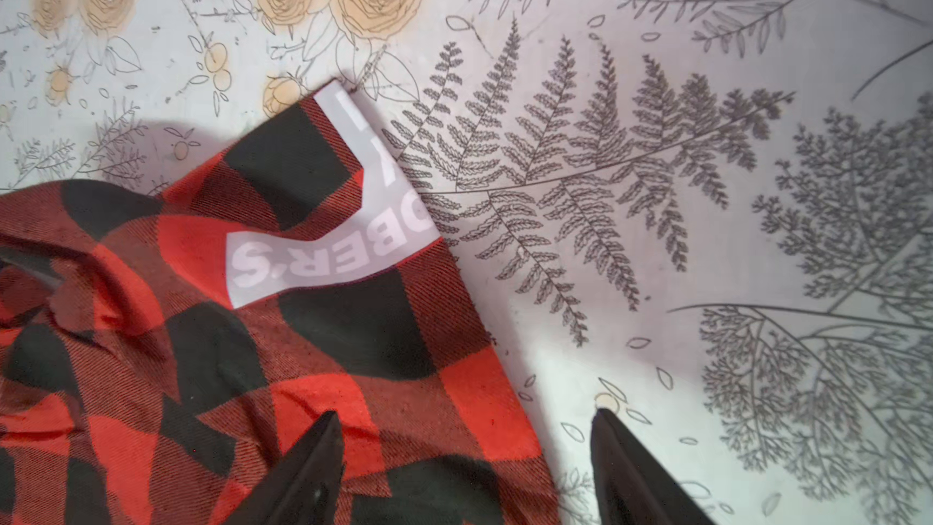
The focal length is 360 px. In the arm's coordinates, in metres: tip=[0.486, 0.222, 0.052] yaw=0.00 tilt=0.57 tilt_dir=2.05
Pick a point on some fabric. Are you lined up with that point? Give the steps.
Fabric: pixel (135, 397)
Where the gripper would land: (486, 391)
Gap right in the image ≈ -0.150 m
Gap up in the image ≈ -0.015 m
Image right, in the arm's axes = (cos(yaw), sin(yaw)) = (cos(0.00), sin(0.00)) = (1.000, 0.000)
Image up, in the arm's axes = (-sin(yaw), cos(yaw)) = (0.000, 1.000)
Move = gap right × image right + gap up × image up = -0.150 × (1.000, 0.000) + (-0.015) × (0.000, 1.000) = (-0.150, -0.015) m
Target = tip + move = (0.486, 0.222) + (-0.150, -0.015) = (0.336, 0.207) m
Distance to move = √((-0.150)² + (-0.015)²) = 0.151 m
Lined up (within 0.02 m)? 0.151 ≥ 0.02, so no
